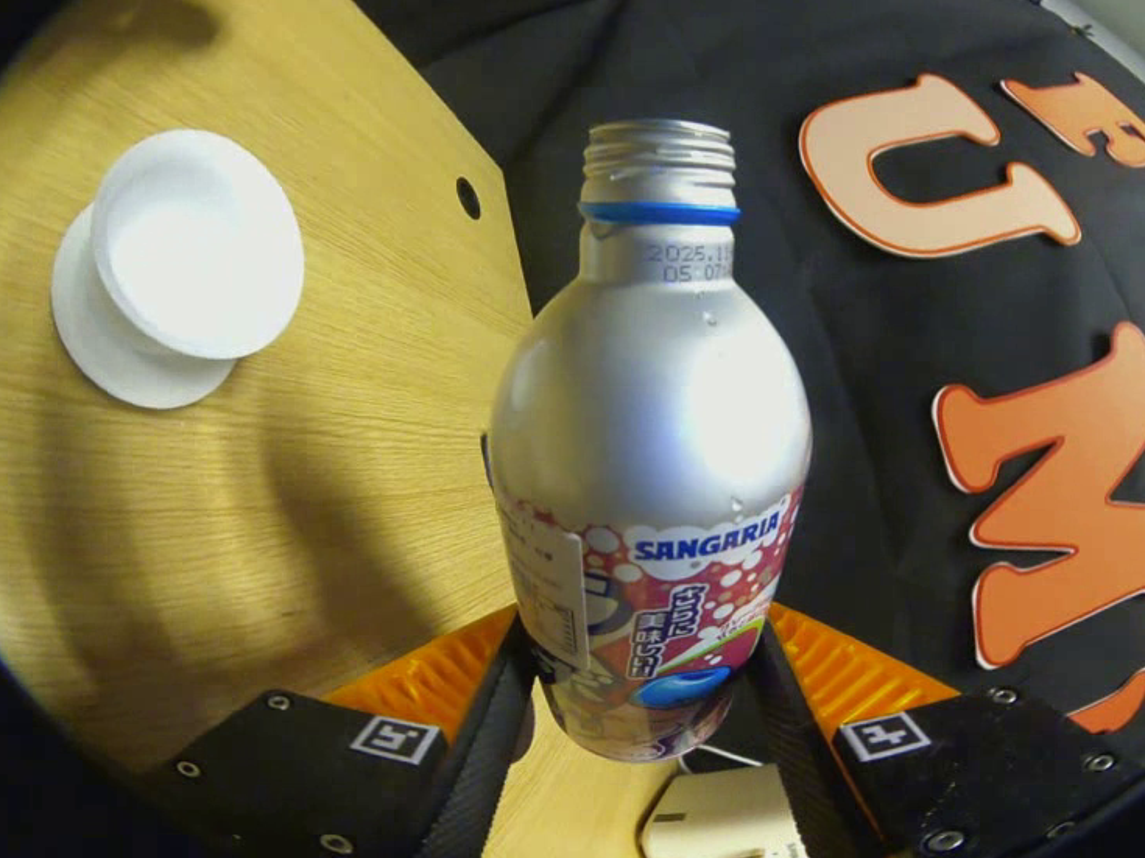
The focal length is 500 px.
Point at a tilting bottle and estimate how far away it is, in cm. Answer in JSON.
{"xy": [650, 436], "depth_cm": 7.5}
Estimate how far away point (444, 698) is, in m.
0.083
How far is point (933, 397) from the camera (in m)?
0.427
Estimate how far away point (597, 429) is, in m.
0.076
